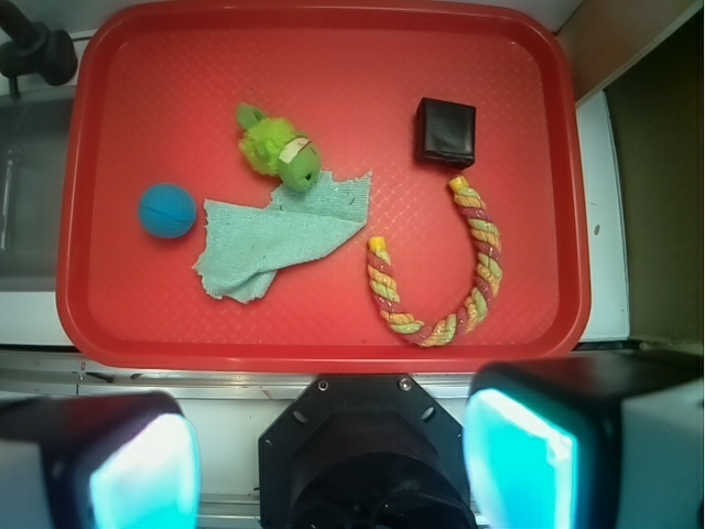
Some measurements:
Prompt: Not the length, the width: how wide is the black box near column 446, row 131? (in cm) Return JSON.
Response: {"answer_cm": 4.3}

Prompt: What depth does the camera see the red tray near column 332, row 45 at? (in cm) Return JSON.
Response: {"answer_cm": 29.0}

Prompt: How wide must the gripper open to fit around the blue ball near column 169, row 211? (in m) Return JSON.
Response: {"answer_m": 0.039}

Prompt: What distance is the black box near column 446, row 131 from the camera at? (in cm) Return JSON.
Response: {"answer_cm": 26.3}

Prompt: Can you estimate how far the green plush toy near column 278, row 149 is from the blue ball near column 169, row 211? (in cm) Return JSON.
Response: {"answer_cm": 8.7}

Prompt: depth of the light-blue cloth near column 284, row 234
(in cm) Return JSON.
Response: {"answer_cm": 26.4}

